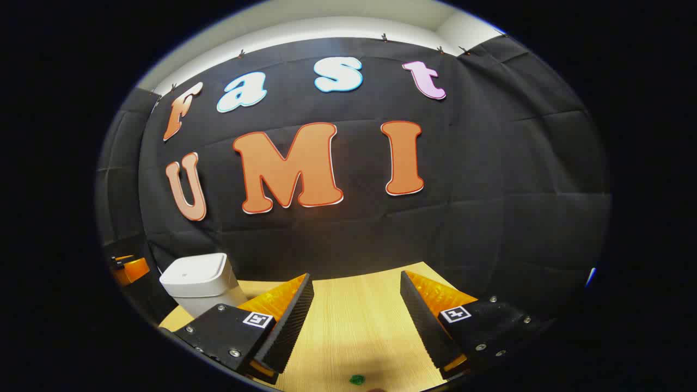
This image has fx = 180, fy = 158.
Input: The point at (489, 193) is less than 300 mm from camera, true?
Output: no
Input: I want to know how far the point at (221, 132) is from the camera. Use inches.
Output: 19.6 in
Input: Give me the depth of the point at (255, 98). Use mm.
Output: 487 mm
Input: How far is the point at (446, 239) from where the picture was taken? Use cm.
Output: 72.7 cm
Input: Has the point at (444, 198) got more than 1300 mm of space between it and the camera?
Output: no
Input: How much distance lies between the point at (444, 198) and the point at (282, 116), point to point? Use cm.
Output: 73.4 cm
